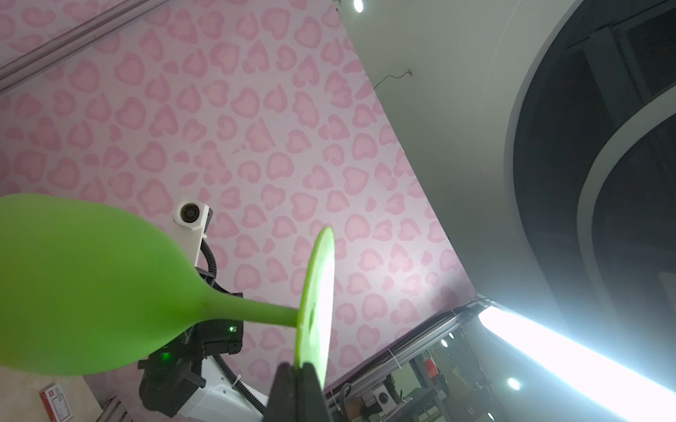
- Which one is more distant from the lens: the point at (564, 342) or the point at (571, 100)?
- The point at (571, 100)
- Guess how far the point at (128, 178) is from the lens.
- 69.1 centimetres
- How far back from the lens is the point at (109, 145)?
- 67.4 centimetres
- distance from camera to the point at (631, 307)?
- 213.1 centimetres
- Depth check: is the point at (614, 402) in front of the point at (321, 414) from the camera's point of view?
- Nope
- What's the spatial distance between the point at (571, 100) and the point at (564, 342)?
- 195.8 centimetres
